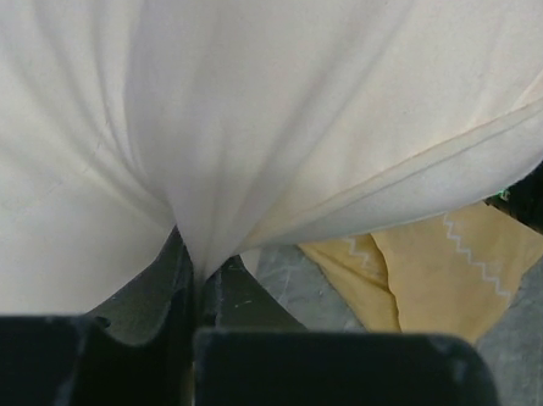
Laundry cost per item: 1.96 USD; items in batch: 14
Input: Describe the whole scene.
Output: A dark gripper pinches a large cream-coloured cloth, which gathers into folds and fills most of the view. Behind it, a yellow piece of fabric lies on a grey surface. A small dark object with a bit of green shows at the right edge.
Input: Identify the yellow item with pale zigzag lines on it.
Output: It is a piece of yellow cloth with light zigzag stitching.
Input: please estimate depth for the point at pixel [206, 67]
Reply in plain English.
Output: Estimated at 144 mm.
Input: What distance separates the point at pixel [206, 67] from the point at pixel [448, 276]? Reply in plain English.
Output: The distance is about 404 mm.
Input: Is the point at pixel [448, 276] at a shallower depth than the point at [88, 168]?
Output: no
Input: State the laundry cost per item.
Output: 1.96 USD
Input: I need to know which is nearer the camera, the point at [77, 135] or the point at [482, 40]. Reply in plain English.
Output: It looks like the point at [482, 40] is nearer.
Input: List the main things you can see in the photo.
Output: Cream fabric, yellow fabric, dark gripper, grey surface
